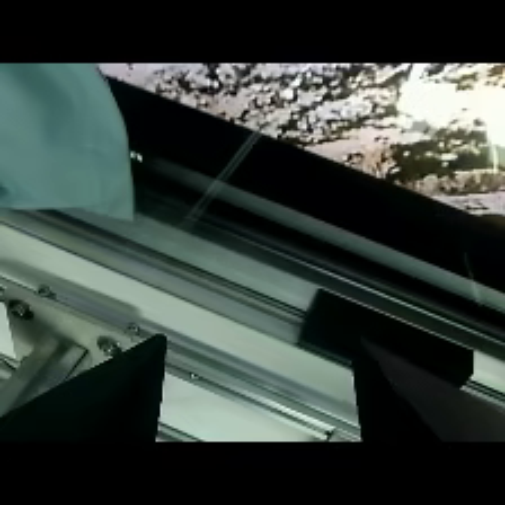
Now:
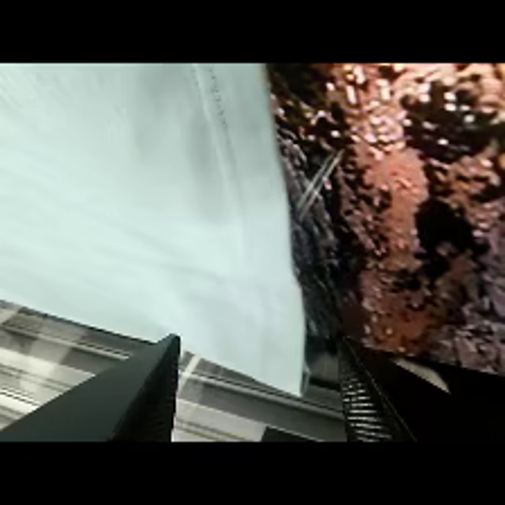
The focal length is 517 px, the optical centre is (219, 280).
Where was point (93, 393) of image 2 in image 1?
on the gripper
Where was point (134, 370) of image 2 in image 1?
on the gripper
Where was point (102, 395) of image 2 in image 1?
on the gripper
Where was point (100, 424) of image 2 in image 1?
on the gripper
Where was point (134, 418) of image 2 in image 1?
on the gripper
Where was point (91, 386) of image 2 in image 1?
on the gripper
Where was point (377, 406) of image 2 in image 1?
on the gripper
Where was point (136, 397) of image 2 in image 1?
on the gripper
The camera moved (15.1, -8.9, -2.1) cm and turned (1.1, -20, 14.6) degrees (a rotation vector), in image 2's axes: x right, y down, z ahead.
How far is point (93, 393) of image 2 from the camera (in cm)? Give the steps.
Same point in image 1: it moves with the camera, so can't triangulate
Estimated depth ≈ 12.3 cm
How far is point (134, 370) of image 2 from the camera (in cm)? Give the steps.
Same point in image 1: it moves with the camera, so can't triangulate
Estimated depth ≈ 13.9 cm
